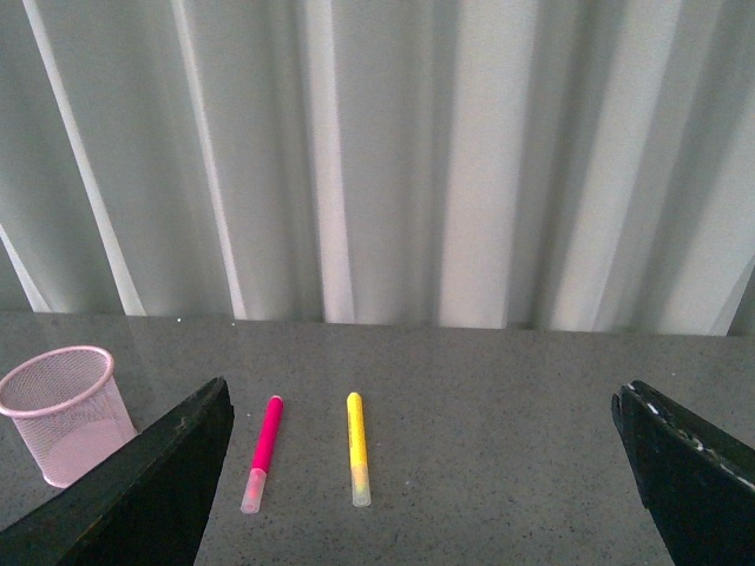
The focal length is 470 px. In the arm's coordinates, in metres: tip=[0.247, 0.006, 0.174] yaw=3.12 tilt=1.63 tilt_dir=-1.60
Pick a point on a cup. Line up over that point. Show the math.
Cup: pixel (66, 412)
Going straight down, the gripper lands: below the image
Error right in the image ≈ -0.263 m
Error up in the image ≈ 0.210 m
Image right, in the arm's axes = (cos(yaw), sin(yaw)) = (cos(3.12), sin(3.12)) = (-1.000, 0.022)
Image up, in the arm's axes = (-sin(yaw), cos(yaw)) = (-0.022, -1.000)
Move = error right × image right + error up × image up = -0.263 × (-1.000, 0.022) + 0.210 × (-0.022, -1.000) = (0.258, -0.216) m
Goal = tip + move = (0.247, 0.006) + (0.258, -0.216) = (0.505, -0.210) m
Distance to move = √(0.258² + (-0.216)²) = 0.336 m
Lined up before the move (within 0.02 m)? 0.336 ≥ 0.02, so no
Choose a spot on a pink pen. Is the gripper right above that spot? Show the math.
Pink pen: pixel (264, 452)
Going straight down, the gripper lands: below the image
Error right in the image ≈ -0.122 m
Error up in the image ≈ 0.246 m
Image right, in the arm's axes = (cos(yaw), sin(yaw)) = (cos(3.12), sin(3.12)) = (-1.000, 0.022)
Image up, in the arm's axes = (-sin(yaw), cos(yaw)) = (-0.022, -1.000)
Move = error right × image right + error up × image up = -0.122 × (-1.000, 0.022) + 0.246 × (-0.022, -1.000) = (0.117, -0.249) m
Goal = tip + move = (0.247, 0.006) + (0.117, -0.249) = (0.364, -0.243) m
Distance to move = √(0.117² + (-0.249)²) = 0.275 m
Lined up (within 0.02 m)? 0.275 ≥ 0.02, so no
